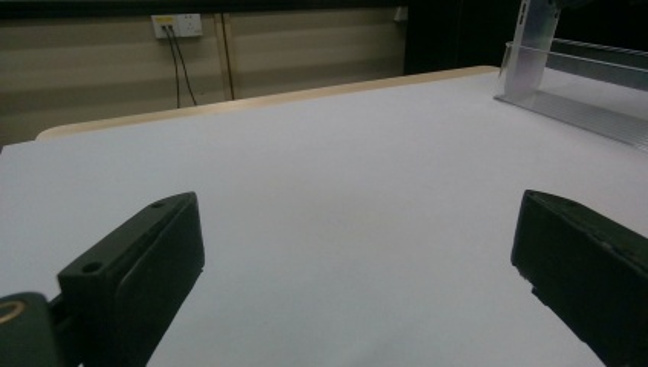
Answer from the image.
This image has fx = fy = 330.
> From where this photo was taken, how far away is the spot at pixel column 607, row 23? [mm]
By my estimate, the spot at pixel column 607, row 23 is 868 mm from the camera.
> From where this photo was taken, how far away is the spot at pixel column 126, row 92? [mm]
By my estimate, the spot at pixel column 126, row 92 is 1263 mm from the camera.
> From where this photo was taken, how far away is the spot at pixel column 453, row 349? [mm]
By my estimate, the spot at pixel column 453, row 349 is 158 mm from the camera.
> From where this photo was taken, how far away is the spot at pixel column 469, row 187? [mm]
By my estimate, the spot at pixel column 469, row 187 is 276 mm from the camera.
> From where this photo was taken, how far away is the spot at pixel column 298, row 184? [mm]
By my estimate, the spot at pixel column 298, row 184 is 275 mm from the camera.
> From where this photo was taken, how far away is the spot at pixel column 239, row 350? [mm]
By my estimate, the spot at pixel column 239, row 350 is 157 mm from the camera.
